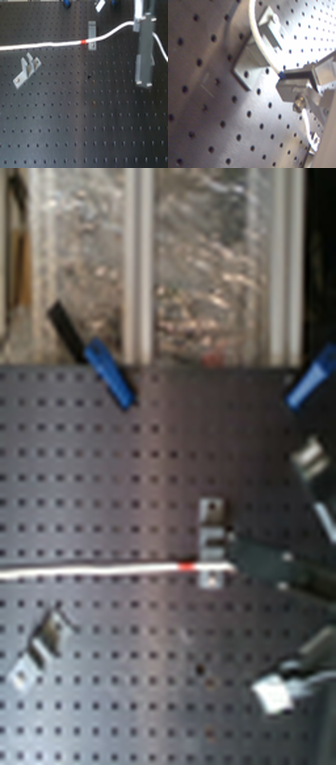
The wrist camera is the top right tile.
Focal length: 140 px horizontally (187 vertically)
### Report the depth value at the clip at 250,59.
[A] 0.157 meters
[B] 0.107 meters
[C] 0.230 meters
A

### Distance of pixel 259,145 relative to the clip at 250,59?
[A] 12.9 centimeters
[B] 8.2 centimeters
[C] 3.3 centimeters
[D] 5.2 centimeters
B

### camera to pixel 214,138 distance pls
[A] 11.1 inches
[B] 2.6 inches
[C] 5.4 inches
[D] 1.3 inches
C

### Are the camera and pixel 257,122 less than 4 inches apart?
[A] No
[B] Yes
A

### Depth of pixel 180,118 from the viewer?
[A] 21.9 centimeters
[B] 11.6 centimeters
B

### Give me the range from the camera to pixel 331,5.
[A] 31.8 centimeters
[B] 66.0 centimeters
A

